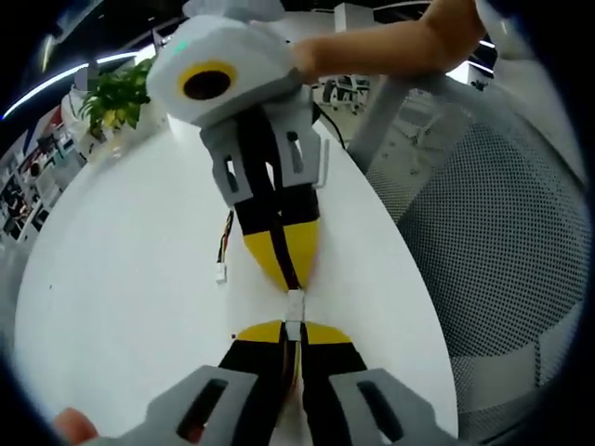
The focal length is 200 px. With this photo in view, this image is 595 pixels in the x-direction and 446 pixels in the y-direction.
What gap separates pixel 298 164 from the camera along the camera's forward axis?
0.376ft

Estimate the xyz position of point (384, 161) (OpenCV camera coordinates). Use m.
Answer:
(0.127, -0.100, 0.248)

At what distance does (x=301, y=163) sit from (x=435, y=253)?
18.0cm

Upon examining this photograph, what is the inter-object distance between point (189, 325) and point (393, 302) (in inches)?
6.63

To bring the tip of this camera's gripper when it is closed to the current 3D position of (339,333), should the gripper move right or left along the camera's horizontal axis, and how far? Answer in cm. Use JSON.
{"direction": "right", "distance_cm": 2.5}

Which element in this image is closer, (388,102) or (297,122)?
(297,122)

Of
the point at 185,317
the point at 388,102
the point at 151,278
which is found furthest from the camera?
the point at 388,102

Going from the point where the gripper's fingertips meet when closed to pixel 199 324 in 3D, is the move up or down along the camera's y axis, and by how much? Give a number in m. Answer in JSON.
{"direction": "down", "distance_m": 0.026}

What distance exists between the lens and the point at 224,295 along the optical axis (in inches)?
5.88

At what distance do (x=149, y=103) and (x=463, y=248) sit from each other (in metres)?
0.813

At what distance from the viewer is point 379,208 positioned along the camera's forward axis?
205 mm

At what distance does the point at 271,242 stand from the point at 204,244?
97mm

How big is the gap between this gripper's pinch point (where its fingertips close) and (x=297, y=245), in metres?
0.041

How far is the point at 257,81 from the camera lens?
0.075 metres

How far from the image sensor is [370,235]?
18.2 cm

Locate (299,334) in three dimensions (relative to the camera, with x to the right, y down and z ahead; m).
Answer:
(0.003, 0.066, 0.113)

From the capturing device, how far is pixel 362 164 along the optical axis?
28.0cm

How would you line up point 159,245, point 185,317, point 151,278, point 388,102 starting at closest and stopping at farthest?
1. point 185,317
2. point 151,278
3. point 159,245
4. point 388,102

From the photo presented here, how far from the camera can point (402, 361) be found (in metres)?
0.106

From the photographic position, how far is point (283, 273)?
13.0 centimetres

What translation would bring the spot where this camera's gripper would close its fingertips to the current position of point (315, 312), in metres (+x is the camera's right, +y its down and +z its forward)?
(0.018, 0.011, 0.014)

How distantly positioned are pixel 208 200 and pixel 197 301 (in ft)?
0.425

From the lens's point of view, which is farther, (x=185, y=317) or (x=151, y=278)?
(x=151, y=278)

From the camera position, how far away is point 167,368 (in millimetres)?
104

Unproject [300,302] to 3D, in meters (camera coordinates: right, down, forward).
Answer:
(0.003, 0.049, 0.129)

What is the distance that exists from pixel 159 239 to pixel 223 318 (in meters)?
0.130

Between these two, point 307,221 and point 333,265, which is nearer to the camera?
point 307,221
